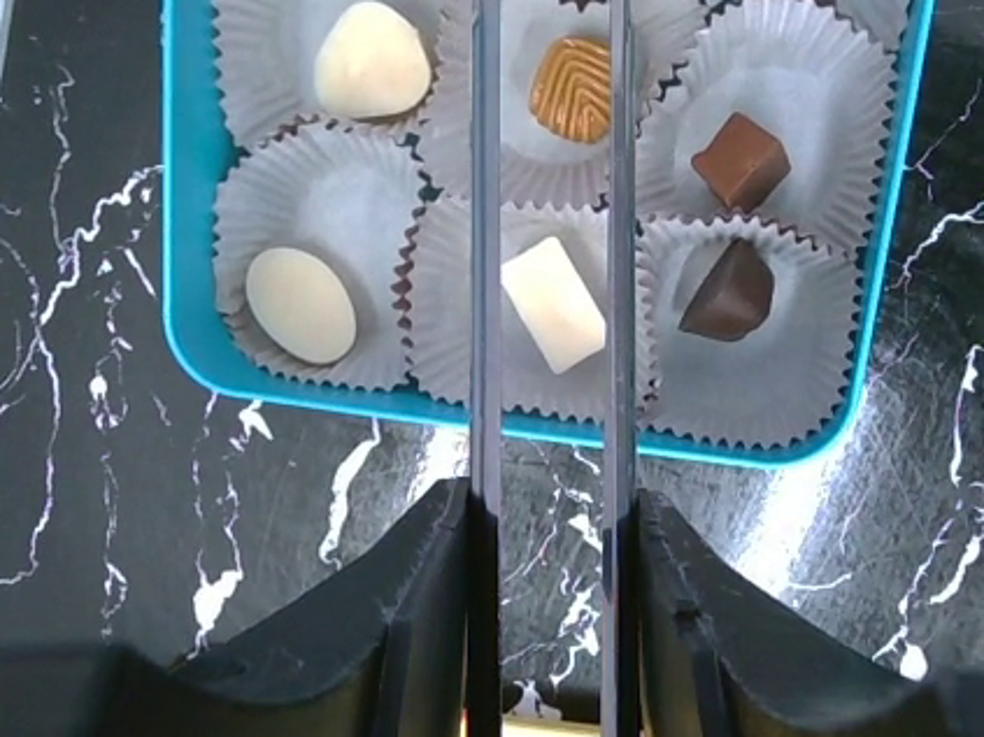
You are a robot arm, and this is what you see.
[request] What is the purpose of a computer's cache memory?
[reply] Cache memory stores frequently used data so that the processor can access it more quickly.
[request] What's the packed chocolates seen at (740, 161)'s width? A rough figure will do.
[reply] 20 millimetres
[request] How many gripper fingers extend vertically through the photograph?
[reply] Two gripper fingers
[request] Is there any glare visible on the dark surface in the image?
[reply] Yes, bright reflected glare
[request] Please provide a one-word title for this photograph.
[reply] Confectionery
